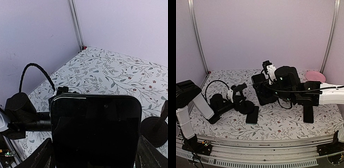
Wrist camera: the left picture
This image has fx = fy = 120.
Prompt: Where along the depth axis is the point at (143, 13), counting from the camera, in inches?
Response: Roughly 17.0 in from the viewpoint.

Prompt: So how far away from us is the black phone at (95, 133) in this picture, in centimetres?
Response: Close to 8.4 cm.

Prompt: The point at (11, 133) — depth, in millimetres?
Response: 276 mm from the camera.

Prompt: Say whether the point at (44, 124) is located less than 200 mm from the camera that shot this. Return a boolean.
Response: false

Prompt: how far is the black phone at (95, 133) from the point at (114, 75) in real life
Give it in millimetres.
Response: roughly 499 mm

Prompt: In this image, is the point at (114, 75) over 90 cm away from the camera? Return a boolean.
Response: false

